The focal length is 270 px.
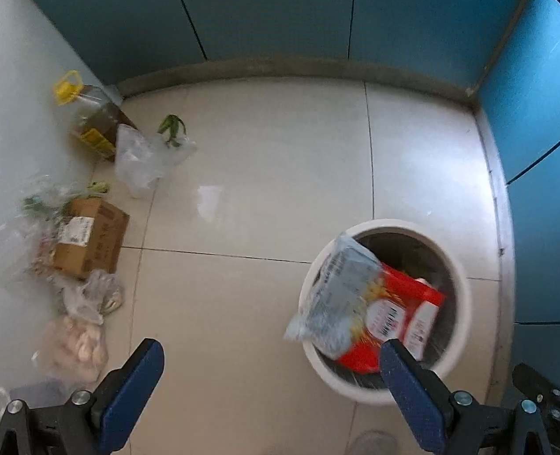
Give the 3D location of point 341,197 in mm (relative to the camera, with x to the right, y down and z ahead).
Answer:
(142, -70, 608)

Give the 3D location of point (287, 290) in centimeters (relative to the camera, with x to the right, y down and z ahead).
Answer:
(1.6, 13.3, 56.0)

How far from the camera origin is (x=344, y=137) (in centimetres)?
65.6

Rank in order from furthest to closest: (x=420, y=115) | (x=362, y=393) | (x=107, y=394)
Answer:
(x=420, y=115)
(x=362, y=393)
(x=107, y=394)

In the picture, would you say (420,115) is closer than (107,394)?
No

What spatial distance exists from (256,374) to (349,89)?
2.610ft

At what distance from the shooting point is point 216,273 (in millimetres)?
587

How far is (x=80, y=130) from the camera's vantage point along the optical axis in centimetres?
55.5

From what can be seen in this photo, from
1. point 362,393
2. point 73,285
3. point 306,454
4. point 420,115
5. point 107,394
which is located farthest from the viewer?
point 420,115

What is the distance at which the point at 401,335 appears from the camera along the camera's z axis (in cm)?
31.9

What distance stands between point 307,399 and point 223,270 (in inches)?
13.57

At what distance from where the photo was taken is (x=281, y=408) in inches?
18.97

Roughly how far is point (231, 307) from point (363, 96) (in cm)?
67.5

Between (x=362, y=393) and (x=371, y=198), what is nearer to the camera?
(x=362, y=393)

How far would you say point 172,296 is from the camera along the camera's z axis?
0.58 meters

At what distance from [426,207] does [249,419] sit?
0.64 metres

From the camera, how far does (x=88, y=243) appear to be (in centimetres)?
50.3

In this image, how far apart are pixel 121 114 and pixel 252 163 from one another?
44.0cm

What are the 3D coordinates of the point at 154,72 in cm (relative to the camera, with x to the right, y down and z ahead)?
(-39.9, -52.3, 70.4)

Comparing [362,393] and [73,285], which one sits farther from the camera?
[73,285]

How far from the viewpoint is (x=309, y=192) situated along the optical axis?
0.62m

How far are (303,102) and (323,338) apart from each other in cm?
63.5

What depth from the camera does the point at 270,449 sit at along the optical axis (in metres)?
0.45
